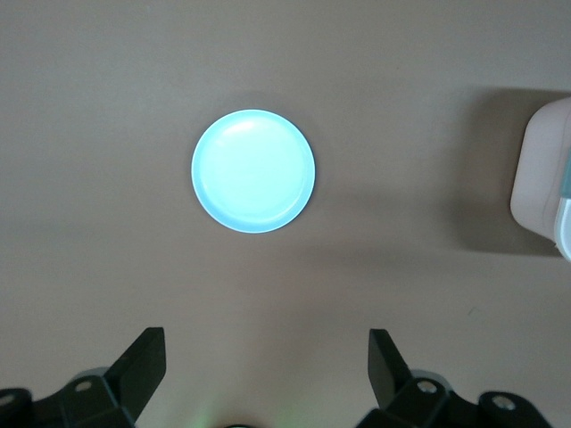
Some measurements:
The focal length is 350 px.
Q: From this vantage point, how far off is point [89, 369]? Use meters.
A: 0.60 m
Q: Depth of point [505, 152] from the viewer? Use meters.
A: 0.53 m
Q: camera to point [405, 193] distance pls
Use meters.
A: 0.55 m
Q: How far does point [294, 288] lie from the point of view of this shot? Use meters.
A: 0.58 m
